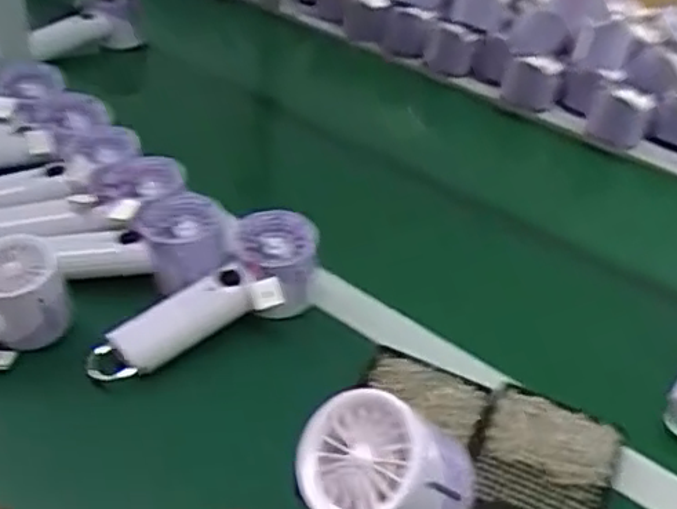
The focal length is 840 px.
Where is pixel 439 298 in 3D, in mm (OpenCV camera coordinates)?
(155, 68, 1298)

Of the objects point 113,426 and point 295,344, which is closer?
point 113,426

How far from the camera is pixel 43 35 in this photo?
3.336ft

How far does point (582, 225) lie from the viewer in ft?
3.821

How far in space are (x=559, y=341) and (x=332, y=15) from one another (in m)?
0.588

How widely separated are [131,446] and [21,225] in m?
0.212

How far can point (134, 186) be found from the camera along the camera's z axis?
68.6 cm

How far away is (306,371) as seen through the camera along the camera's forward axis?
2.088 feet

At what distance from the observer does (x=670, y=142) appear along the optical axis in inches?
38.78

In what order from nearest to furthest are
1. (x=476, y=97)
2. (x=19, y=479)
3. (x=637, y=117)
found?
(x=19, y=479)
(x=637, y=117)
(x=476, y=97)

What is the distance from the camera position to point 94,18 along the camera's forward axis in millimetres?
997

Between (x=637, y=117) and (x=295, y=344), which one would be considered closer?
(x=295, y=344)

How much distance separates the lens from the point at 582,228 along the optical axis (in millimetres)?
1169

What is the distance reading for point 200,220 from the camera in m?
0.654

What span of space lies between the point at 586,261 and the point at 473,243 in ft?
0.519

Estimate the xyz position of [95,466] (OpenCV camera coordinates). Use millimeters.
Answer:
(-170, 149, 572)

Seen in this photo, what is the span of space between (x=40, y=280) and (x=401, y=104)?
2.262 ft

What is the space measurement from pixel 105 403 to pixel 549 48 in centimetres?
73.2

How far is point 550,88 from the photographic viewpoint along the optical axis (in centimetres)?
102.0

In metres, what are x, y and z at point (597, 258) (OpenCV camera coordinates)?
(0.359, 0.006, 1.187)

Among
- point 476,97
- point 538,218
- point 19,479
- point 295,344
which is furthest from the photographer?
point 538,218

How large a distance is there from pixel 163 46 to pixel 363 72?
0.270m

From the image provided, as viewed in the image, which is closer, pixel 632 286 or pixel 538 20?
pixel 538 20
